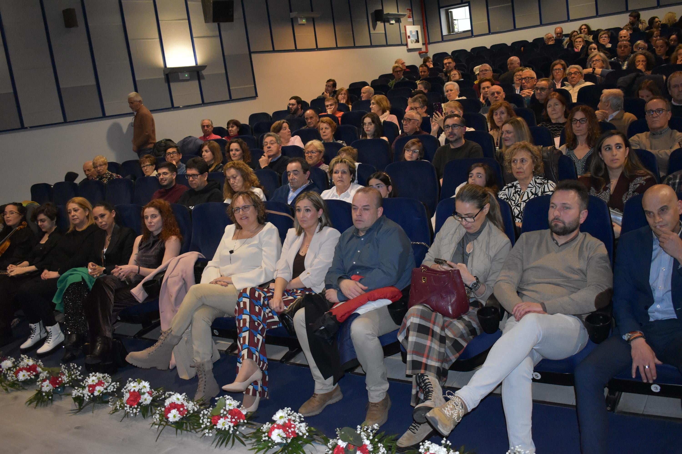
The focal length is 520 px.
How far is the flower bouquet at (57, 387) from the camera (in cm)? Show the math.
Edge pixels: (25, 403), (80, 366)
True span ≈ 40.3 cm
Span in the image = √((80 − 25)² + (403 − 366)²) = 66 px
Distance = focal length × true span / span in the image = 520 × 40.3 / 66 = 317.5 cm
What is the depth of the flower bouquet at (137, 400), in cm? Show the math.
Edge pixels: (148, 381), (123, 417)
True span ≈ 23.4 cm
Span in the image = √((148 − 123)² + (417 − 381)²) = 44 px
Distance = focal length × true span / span in the image = 520 × 23.4 / 44 = 276.5 cm
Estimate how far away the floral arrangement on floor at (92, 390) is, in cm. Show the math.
Edge pixels: (72, 397), (118, 382)
True span ≈ 28.3 cm
Span in the image = √((118 − 72)² + (397 − 382)²) = 48 px
Distance = focal length × true span / span in the image = 520 × 28.3 / 48 = 306.6 cm
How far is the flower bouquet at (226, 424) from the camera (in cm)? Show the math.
Edge pixels: (224, 395), (225, 446)
True span ≈ 24.3 cm
Span in the image = √((225 − 224)² + (446 − 395)²) = 51 px
Distance = focal length × true span / span in the image = 520 × 24.3 / 51 = 247.8 cm
